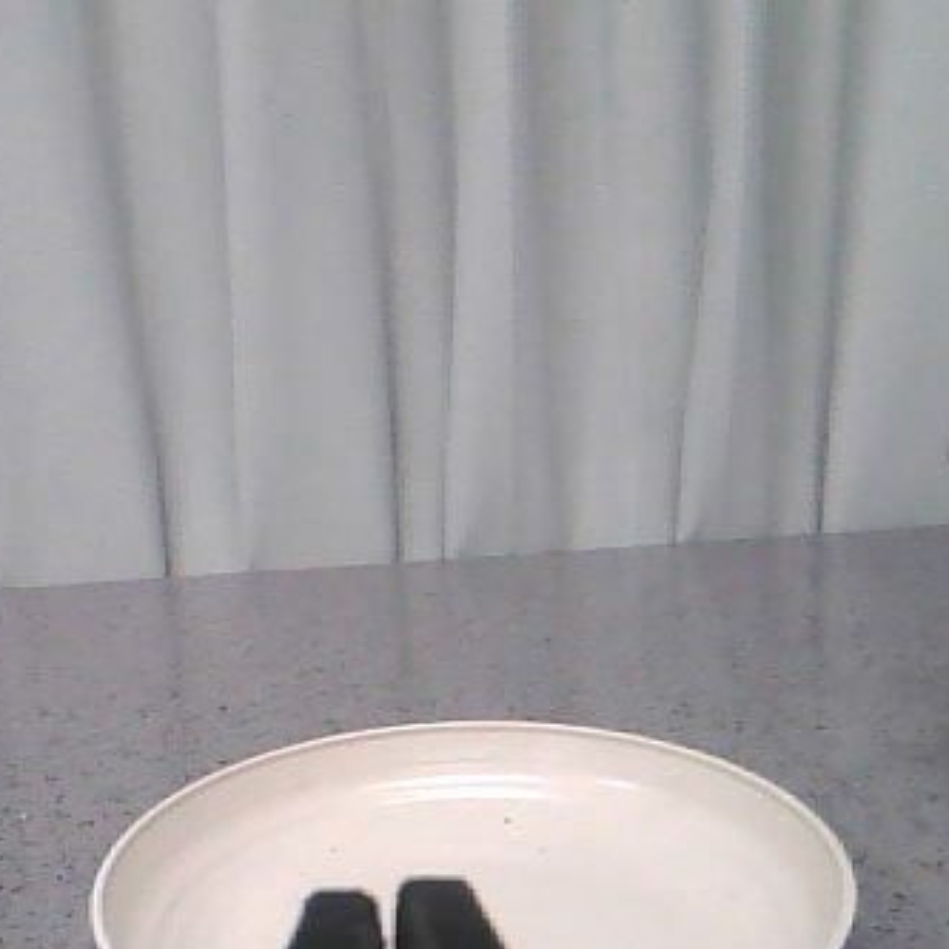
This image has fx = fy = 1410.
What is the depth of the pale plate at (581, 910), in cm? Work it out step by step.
True size ≈ 19.4 cm
Edges: (100, 869), (847, 933)
Size in pixels = √((847 - 100)² + (933 - 869)²) = 750 px
Distance = focal length × true size / size in pixels = 1410 × 19.4 / 750 = 36.5 cm
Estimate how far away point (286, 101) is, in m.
0.72
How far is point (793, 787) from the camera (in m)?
0.48
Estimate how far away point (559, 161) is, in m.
0.75
